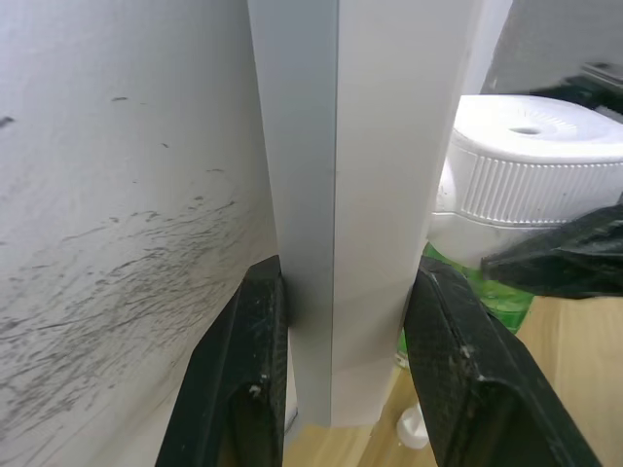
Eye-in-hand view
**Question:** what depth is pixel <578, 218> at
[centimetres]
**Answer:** 10.1 centimetres.

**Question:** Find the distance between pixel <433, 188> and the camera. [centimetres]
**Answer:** 6.6 centimetres.

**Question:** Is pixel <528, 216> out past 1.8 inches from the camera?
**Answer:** Yep.

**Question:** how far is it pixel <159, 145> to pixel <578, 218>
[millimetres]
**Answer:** 109 millimetres.

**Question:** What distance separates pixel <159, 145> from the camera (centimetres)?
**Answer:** 9.5 centimetres.

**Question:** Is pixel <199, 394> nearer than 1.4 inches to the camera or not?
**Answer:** Nope.

